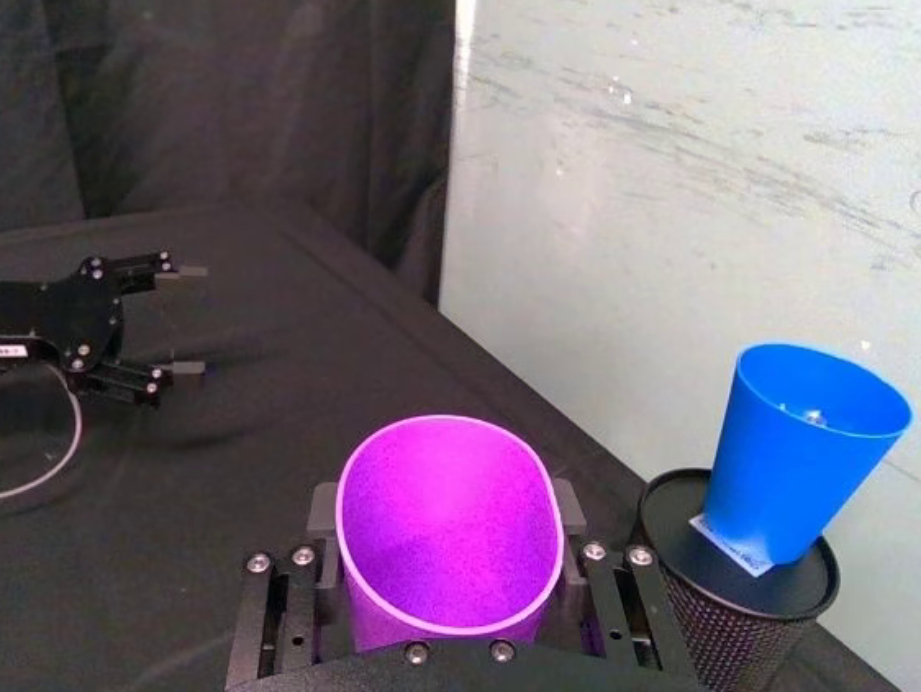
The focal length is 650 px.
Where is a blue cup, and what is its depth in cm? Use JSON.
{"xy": [795, 487], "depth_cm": 25.5}
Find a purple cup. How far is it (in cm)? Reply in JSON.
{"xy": [446, 510], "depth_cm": 16.9}
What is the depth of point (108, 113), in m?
0.759
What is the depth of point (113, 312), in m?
0.389
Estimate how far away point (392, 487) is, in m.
0.166
